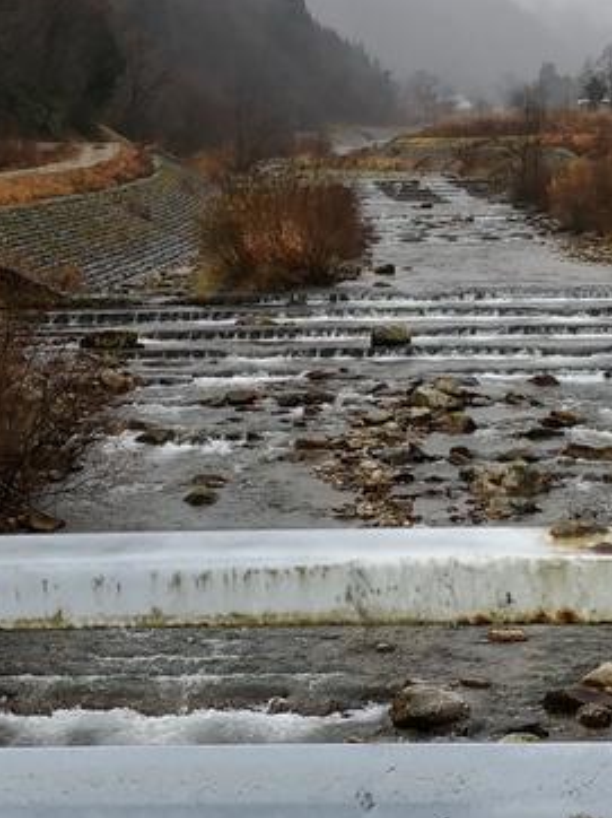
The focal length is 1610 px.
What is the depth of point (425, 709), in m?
6.465
